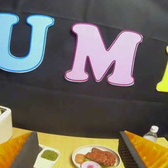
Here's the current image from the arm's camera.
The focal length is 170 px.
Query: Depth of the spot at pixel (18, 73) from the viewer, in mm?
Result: About 725 millimetres.
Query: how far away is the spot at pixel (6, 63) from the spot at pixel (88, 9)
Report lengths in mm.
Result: About 466 millimetres.
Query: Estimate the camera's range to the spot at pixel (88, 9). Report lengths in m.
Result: About 0.661 metres.
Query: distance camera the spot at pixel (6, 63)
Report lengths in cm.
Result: About 70.0 centimetres.
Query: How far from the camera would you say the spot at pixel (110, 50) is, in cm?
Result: About 73.0 centimetres.
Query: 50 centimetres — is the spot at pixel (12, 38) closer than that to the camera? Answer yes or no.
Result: No.
